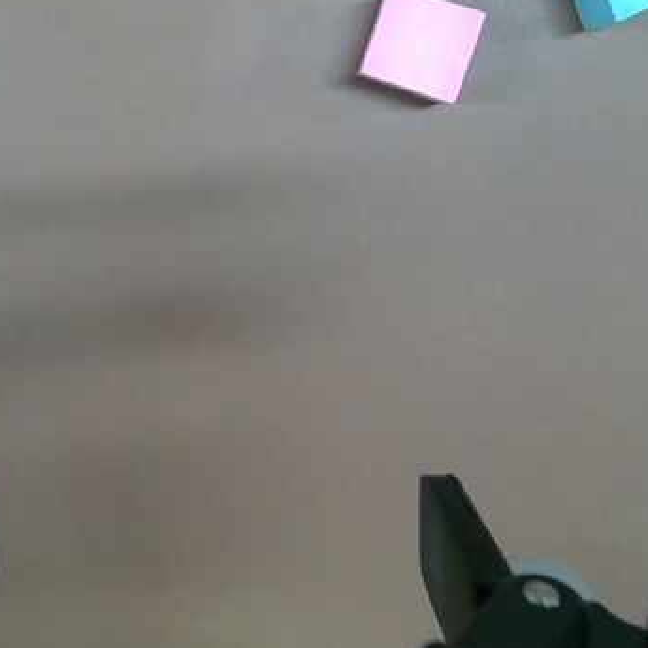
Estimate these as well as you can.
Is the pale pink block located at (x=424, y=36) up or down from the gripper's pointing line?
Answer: up
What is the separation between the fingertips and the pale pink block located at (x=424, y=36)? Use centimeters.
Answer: roughly 35.9 cm
